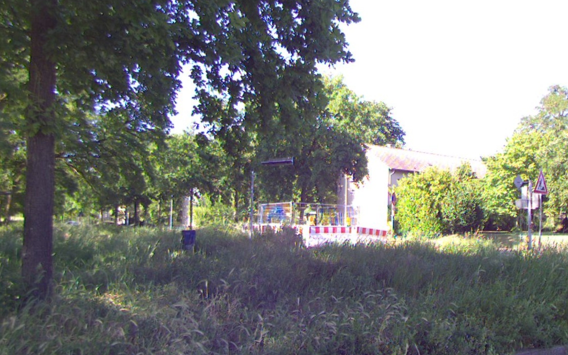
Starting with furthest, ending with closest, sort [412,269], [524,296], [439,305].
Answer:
1. [412,269]
2. [524,296]
3. [439,305]

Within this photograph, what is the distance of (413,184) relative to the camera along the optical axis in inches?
1858

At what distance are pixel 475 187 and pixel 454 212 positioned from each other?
2.73 meters

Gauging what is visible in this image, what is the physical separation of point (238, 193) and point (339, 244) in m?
29.4

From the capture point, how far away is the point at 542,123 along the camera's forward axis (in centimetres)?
5549

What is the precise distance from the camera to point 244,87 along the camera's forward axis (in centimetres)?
727

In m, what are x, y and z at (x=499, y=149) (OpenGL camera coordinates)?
(16.16, 1.98, -39.83)

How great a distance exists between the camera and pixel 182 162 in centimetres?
4158

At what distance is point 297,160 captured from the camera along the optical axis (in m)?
37.0

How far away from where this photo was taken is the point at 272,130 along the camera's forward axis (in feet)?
24.5

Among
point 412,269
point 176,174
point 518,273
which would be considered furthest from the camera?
point 176,174

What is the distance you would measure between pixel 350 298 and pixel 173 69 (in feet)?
10.7

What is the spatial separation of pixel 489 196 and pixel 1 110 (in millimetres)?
39200

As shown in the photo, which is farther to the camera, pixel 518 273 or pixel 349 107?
pixel 349 107

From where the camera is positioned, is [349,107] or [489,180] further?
[489,180]

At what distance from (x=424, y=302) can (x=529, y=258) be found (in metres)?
3.02

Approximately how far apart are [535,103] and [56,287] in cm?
5691

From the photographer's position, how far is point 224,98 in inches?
315

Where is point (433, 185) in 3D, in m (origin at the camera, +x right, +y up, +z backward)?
(13.33, -0.66, -47.49)

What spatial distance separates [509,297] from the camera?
7.03 meters

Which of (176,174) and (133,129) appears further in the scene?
(176,174)

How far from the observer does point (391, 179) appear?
58.2 m

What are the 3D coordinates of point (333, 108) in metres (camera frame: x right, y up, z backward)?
(2.97, 3.93, -32.44)
